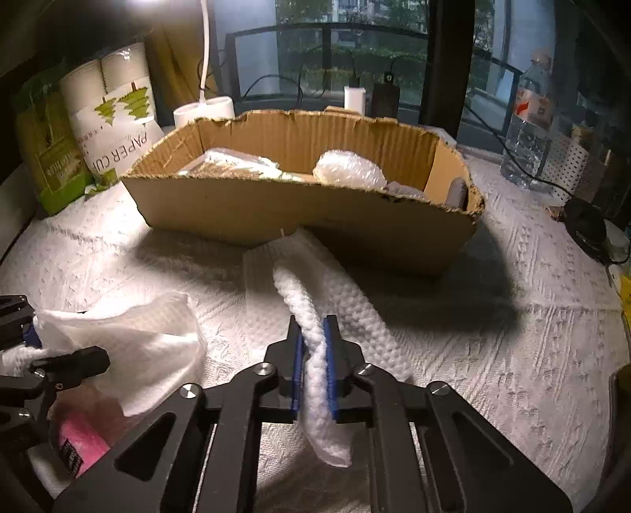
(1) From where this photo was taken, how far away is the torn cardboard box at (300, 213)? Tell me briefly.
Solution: About 13.4 centimeters from the camera.
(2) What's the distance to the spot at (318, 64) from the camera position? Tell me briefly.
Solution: The depth is 137.4 centimeters.
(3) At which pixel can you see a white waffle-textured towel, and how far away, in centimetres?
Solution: (292, 292), 12.6 centimeters
